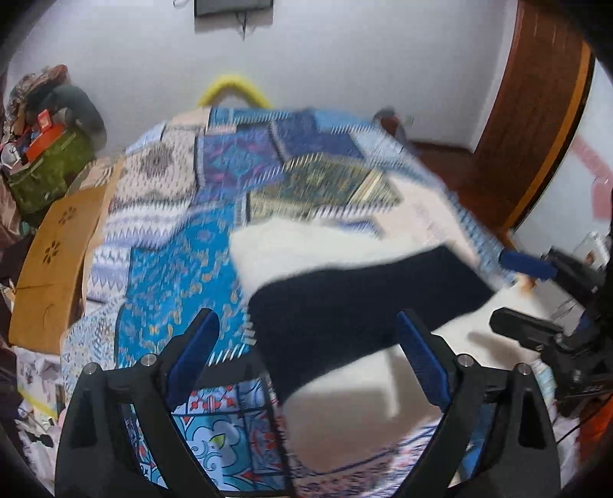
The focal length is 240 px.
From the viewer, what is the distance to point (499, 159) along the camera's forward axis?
1.439m

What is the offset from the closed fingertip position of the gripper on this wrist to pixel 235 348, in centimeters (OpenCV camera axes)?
(-7.4, 6.9, 8.8)

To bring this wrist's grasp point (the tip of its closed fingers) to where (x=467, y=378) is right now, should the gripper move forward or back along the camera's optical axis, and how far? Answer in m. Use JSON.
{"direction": "back", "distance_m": 0.075}

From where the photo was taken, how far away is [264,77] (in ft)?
3.524

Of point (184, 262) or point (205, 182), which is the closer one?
point (184, 262)

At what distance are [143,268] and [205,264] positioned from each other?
188 millimetres

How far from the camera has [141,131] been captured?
3.478ft

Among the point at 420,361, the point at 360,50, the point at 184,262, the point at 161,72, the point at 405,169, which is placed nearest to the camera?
the point at 420,361

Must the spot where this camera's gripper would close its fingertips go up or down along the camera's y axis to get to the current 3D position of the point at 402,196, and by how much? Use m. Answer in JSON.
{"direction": "up", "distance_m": 0.119}

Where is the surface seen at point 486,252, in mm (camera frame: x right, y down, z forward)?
(296, 8, 307)

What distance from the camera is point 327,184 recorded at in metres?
0.372

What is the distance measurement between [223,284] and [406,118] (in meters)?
1.809

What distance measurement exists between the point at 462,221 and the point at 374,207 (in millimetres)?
163

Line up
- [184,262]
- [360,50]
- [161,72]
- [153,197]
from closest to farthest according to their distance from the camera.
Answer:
[184,262], [153,197], [161,72], [360,50]

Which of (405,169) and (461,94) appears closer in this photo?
(405,169)

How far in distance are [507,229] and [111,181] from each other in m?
1.872

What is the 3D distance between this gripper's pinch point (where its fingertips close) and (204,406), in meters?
0.164

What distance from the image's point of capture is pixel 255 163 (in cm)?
48.8

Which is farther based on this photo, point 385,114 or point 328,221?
point 385,114

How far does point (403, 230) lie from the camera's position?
0.310m

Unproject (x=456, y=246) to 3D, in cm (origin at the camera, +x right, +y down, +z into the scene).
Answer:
(22.8, -0.1, 30.8)

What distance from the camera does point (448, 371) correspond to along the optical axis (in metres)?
0.062

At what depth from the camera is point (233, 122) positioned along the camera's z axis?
57.6 centimetres

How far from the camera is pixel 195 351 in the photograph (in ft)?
0.263

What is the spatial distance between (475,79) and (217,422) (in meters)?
2.381

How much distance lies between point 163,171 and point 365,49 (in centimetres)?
134.8

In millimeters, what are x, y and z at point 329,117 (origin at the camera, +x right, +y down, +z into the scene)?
(65, -387, 624)
